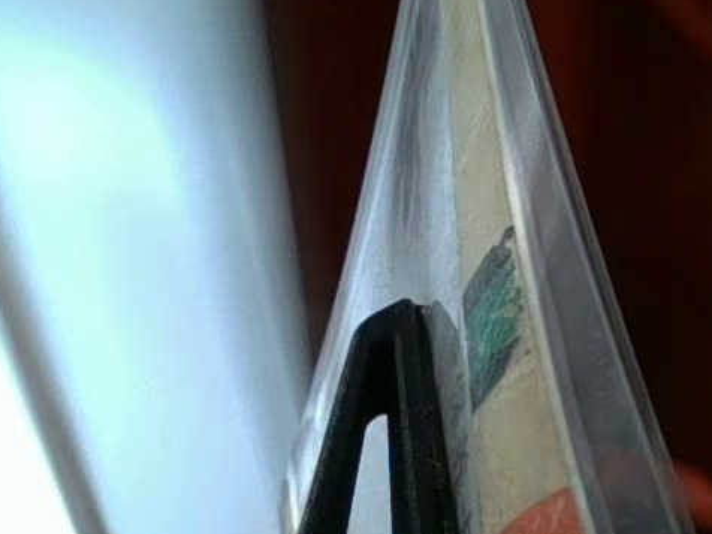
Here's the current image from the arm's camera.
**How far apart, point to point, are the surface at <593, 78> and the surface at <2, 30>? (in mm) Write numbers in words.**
five hundred eighty-four millimetres

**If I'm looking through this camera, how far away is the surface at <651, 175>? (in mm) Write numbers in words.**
four hundred four millimetres

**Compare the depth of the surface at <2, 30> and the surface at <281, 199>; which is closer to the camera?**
the surface at <281, 199>

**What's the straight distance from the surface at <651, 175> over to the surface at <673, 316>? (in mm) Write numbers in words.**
sixty-nine millimetres

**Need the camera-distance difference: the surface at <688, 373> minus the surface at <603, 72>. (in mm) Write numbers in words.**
sixty-six millimetres

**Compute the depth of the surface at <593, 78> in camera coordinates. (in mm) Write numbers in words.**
three hundred sixty-seven millimetres

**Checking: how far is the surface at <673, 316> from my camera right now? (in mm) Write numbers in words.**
four hundred thirty-two millimetres

